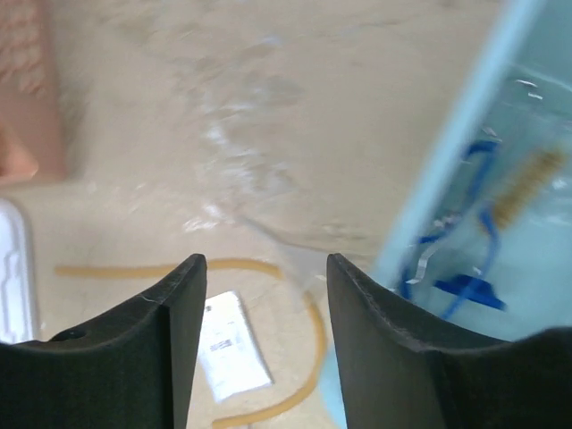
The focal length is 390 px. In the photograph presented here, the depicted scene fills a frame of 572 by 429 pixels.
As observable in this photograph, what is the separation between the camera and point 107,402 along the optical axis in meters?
0.058

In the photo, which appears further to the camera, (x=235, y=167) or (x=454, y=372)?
(x=235, y=167)

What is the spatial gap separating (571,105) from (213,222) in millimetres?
312

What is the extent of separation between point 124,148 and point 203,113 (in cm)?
8.7

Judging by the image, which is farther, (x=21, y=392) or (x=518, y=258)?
(x=518, y=258)

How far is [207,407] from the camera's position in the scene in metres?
0.365

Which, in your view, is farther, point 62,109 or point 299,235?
point 62,109

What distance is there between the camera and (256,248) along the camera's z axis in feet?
1.194

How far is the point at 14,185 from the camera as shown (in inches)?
15.02

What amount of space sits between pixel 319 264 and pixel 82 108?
0.926 ft

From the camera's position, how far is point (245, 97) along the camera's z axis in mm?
368

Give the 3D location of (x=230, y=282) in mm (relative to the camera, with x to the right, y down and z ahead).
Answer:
(-53, 65, 366)

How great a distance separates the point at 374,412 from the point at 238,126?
0.320 metres

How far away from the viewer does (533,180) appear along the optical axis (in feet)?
1.016

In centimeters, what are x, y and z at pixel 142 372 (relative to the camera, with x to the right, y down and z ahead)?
(-2.7, 2.9, 7.0)

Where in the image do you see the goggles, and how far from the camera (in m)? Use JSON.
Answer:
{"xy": [468, 288], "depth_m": 0.310}

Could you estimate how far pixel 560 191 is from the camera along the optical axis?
33.6 cm

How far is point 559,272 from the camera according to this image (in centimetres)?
33.6
